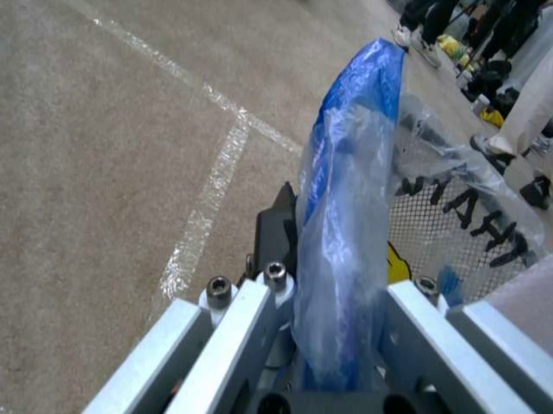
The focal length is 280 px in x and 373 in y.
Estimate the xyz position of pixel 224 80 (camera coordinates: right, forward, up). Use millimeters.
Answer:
(-140, 765, 260)

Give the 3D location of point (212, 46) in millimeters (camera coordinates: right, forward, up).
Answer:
(-187, 824, 356)

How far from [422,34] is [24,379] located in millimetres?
2521

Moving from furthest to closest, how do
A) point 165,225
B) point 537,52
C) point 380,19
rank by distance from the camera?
point 537,52 > point 380,19 > point 165,225

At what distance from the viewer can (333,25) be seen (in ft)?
4.898

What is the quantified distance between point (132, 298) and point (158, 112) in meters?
0.321

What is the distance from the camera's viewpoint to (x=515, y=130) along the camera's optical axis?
51.50 inches

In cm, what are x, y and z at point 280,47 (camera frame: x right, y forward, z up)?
(1.8, 104.3, 44.8)

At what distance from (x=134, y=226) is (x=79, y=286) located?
10.0cm

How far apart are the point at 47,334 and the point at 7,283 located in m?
0.071

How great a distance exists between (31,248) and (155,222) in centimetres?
16.0

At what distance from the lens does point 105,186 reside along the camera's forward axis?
0.457 m

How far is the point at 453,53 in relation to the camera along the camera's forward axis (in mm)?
2697

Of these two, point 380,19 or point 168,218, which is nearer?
point 168,218

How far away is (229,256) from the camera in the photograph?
0.500 meters

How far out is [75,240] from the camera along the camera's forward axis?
397 mm

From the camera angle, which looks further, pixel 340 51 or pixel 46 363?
pixel 340 51

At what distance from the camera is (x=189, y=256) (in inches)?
18.32

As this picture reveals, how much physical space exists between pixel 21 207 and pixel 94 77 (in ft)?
0.868

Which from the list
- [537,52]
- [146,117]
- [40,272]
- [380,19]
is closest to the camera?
[40,272]

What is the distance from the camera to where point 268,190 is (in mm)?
627

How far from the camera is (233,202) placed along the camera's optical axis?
565 mm

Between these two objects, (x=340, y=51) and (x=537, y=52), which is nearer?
(x=340, y=51)
